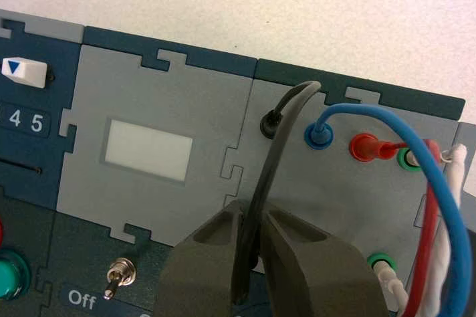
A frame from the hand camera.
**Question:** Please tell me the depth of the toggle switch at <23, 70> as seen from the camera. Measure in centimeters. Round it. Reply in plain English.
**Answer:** The z-distance from the camera to the toggle switch at <23, 70> is 15 cm.

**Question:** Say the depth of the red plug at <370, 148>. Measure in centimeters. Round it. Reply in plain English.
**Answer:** Relative to the camera, the red plug at <370, 148> sits at a depth of 13 cm.

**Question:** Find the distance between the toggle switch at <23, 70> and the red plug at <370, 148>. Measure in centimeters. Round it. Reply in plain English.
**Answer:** A string stretched from the toggle switch at <23, 70> to the red plug at <370, 148> would measure 18 cm.

